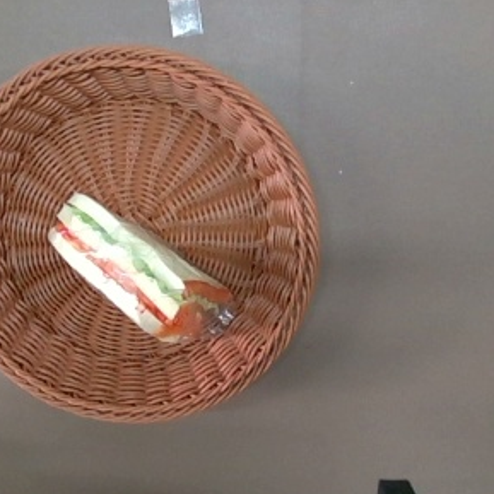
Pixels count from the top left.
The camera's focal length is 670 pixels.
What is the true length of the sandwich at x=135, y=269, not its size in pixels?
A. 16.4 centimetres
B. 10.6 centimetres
A. 16.4 centimetres
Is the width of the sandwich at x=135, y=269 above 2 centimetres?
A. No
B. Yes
B. Yes
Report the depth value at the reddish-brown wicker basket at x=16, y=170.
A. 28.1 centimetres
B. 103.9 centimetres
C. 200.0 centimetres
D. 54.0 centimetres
D. 54.0 centimetres
